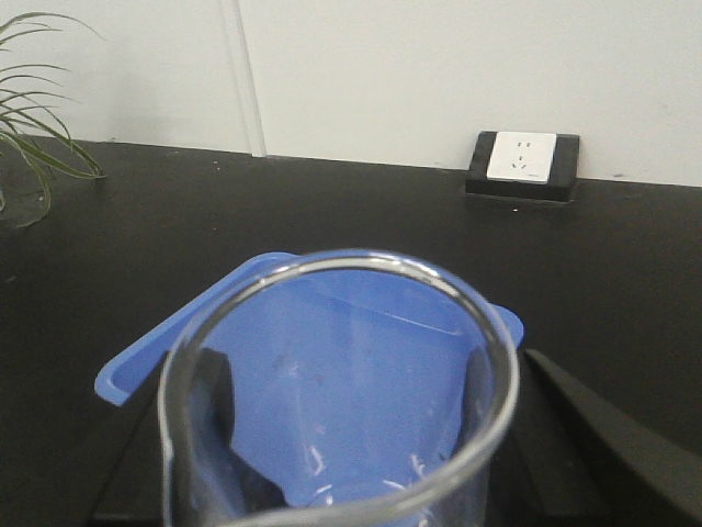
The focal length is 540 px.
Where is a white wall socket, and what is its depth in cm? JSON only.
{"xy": [522, 154], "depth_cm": 80.6}
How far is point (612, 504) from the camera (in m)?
0.077
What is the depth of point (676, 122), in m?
0.742
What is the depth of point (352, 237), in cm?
73.9
